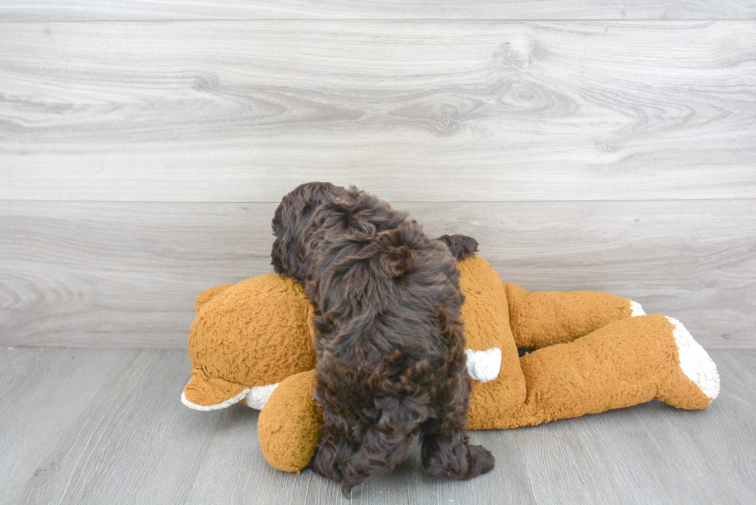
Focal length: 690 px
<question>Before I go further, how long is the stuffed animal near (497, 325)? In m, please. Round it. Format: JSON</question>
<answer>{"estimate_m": 0.52}</answer>
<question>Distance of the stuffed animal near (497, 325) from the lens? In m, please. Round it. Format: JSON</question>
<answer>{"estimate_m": 0.70}</answer>
